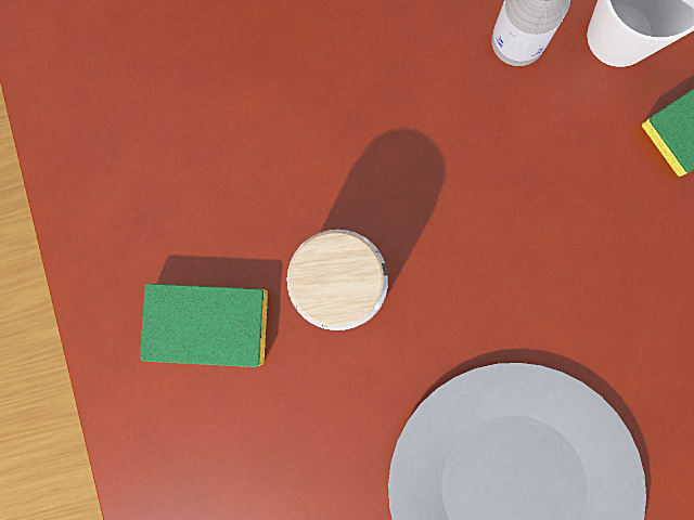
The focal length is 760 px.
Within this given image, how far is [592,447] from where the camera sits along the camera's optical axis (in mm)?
701

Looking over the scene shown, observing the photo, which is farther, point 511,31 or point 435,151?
point 435,151

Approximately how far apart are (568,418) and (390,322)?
188mm

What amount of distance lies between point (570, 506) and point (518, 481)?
5.3cm

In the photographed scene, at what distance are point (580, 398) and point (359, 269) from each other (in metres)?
0.253

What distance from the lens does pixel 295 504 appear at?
0.720 metres

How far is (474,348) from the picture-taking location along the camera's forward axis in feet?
2.368

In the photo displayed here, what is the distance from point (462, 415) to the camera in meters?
0.709

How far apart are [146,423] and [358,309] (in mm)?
262

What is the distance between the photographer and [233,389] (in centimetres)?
73.1

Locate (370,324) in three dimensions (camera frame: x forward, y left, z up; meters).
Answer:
(0.728, -0.022, -0.062)

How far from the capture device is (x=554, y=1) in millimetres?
618

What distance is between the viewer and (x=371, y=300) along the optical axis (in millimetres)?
617

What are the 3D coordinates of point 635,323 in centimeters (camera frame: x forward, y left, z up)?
(71.5, -27.4, -6.0)

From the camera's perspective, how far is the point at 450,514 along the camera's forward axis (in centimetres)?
70.8

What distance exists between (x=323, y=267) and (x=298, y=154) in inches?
6.59

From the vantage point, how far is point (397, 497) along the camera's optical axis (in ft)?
2.303

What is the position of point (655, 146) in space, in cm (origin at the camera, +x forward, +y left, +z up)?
(72.6, -29.7, 10.9)

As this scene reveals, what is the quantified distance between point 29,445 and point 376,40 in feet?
3.583
